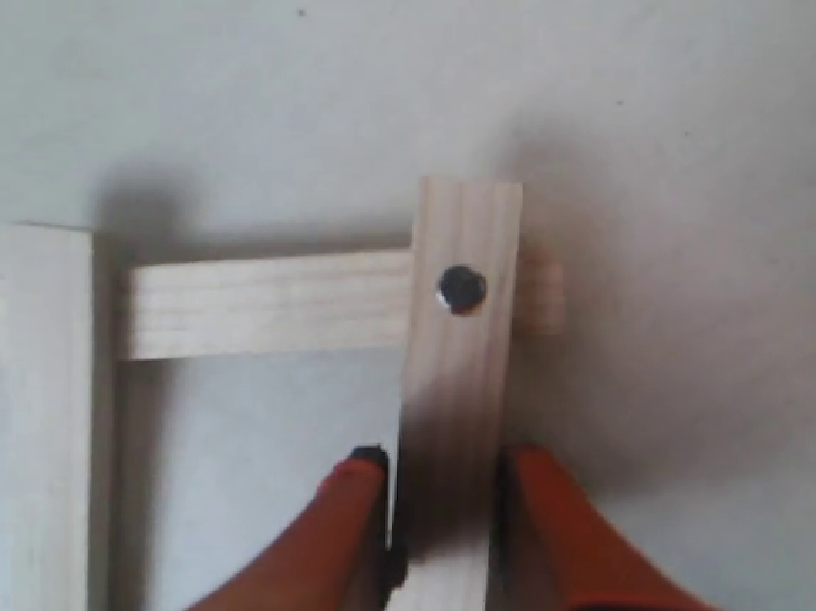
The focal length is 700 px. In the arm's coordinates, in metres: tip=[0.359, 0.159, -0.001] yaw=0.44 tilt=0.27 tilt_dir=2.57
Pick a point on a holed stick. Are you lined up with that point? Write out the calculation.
Holed stick: pixel (461, 355)
Where the gripper would land: (449, 498)
Gap right in the picture ≈ 0.003 m
Gap up in the picture ≈ 0.026 m
Picture right, in the arm's axes = (cos(yaw), sin(yaw)) = (cos(0.44), sin(0.44)) = (0.905, 0.426)
Picture up, in the arm's axes = (-sin(yaw), cos(yaw)) = (-0.426, 0.905)
Move = gap right × picture right + gap up × picture up = 0.003 × (0.905, 0.426) + 0.026 × (-0.426, 0.905) = (-0.008, 0.025) m
Goal = tip + move = (0.359, 0.159) + (-0.008, 0.025) = (0.351, 0.184) m
Length of the move = √((-0.008)² + 0.025²) = 0.026 m
Lined up (within 0.02 m)? 0.026 ≥ 0.02, so no
